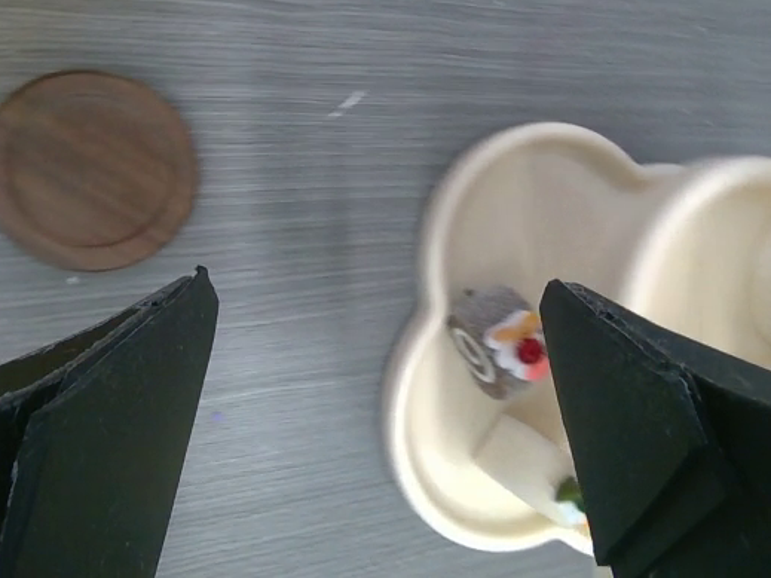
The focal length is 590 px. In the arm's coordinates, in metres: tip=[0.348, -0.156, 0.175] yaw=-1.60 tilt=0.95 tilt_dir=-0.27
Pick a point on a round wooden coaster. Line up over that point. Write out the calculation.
Round wooden coaster: at (88, 168)
Spot straight below the gripper: (285, 268)
Gap right in the image: about -0.090 m
Gap up in the image: about 0.046 m
Image right, in the arm's axes = (cos(yaw), sin(yaw)) = (cos(-1.60), sin(-1.60)) = (-0.029, -1.000)
Image up, in the arm's axes = (-sin(yaw), cos(yaw)) = (1.000, -0.029)
Move = gap right * image right + gap up * image up = -0.090 * (-0.029, -1.000) + 0.046 * (1.000, -0.029) = (0.049, 0.089) m
Target = tip + move = (0.348, -0.156) + (0.049, 0.089) = (0.397, -0.067) m
Distance to move = sqrt(0.049^2 + 0.089^2) = 0.102 m
Lined up before moving (within 0.02 m)? 0.102 >= 0.02, so no
